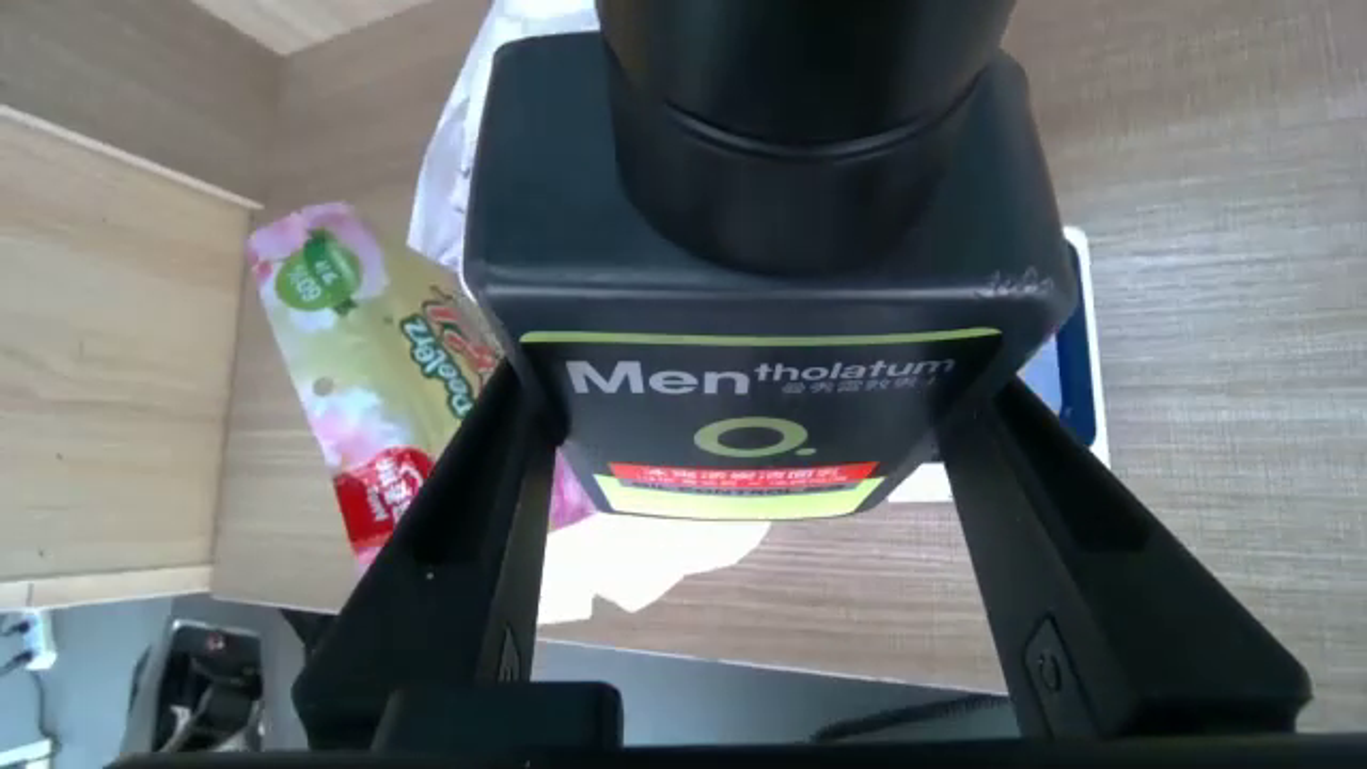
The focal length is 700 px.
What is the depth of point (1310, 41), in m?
0.278
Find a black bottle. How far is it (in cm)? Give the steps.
Pixel: (772, 268)
Opposite edges: (466, 259), (1069, 259)
Size in the image = 1069 − 466 = 603 px
Actual size ≈ 6.2 cm
Distance = focal length × actual size / size in the image = 700 × 6.2 / 603 = 7.2 cm
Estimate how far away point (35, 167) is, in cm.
46.6
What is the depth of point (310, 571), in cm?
47.6
